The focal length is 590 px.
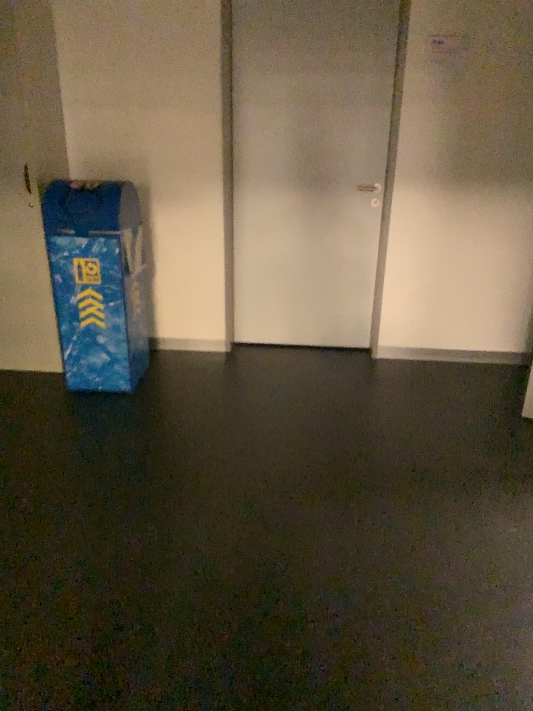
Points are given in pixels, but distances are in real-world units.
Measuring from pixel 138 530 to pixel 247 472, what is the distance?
56 centimetres

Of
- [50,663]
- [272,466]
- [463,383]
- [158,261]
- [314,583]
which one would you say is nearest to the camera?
[50,663]

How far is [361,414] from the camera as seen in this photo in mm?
3049

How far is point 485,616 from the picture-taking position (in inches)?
72.2

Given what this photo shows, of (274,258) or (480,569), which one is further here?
(274,258)

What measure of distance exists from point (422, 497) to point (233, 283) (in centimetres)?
191

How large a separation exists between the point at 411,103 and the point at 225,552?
247cm

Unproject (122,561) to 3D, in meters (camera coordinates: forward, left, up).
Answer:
(2.03, 0.49, -0.73)

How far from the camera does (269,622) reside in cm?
180

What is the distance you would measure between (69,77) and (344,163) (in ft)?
5.20

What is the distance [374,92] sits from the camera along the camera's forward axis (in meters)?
3.27

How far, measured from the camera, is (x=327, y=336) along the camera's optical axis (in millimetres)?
3869

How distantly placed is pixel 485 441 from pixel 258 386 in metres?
1.23

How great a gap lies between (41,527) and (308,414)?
1.39 m

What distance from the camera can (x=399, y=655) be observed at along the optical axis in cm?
170

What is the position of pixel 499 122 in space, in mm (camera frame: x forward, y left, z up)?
(3168, -1250, 1202)

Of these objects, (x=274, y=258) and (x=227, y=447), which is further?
(x=274, y=258)

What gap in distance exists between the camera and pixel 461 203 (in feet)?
11.0

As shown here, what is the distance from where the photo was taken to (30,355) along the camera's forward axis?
3.44m

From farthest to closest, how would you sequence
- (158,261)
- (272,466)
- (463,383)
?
(158,261) > (463,383) > (272,466)

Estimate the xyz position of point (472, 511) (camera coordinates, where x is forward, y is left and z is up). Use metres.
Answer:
(2.33, -0.81, -0.64)

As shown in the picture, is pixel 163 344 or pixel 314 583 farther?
pixel 163 344

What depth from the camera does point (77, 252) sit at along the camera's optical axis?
2969 millimetres
